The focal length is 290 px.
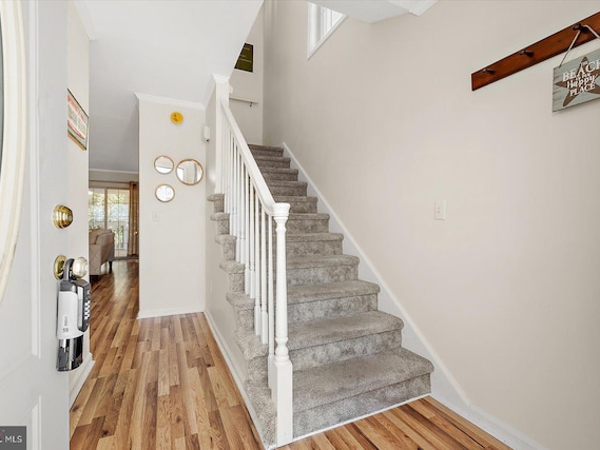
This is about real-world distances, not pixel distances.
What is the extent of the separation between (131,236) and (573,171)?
30.4ft

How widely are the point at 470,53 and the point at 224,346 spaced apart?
2570 millimetres

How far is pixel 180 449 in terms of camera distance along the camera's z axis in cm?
137

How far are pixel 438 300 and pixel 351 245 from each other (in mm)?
907

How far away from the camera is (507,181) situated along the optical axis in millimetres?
1473

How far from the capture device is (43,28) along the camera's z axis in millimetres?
628

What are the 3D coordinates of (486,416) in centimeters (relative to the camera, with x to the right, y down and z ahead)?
(97, 100, 156)

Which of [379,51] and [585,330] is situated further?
[379,51]

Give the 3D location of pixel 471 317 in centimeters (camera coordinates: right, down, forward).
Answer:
(95, 51, 165)

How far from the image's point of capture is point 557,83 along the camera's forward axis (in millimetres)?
1291

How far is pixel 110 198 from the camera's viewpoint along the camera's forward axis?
8020mm

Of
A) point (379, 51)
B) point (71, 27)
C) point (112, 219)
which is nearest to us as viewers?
point (71, 27)

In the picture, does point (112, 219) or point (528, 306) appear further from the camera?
point (112, 219)

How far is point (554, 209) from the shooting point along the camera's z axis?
1.31m

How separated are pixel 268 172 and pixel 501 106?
239 cm

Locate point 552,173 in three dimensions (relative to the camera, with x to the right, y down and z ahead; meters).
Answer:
(1.10, -0.23, 1.32)

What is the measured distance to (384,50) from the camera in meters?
2.30

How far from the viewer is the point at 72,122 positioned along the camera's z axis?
1688 millimetres

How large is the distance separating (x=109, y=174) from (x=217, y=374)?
755cm

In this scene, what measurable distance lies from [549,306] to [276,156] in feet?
11.1

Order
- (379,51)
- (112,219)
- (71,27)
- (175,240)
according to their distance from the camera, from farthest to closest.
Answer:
1. (112,219)
2. (175,240)
3. (379,51)
4. (71,27)

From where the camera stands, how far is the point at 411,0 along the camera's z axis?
1.89 meters

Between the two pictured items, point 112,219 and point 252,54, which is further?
point 112,219
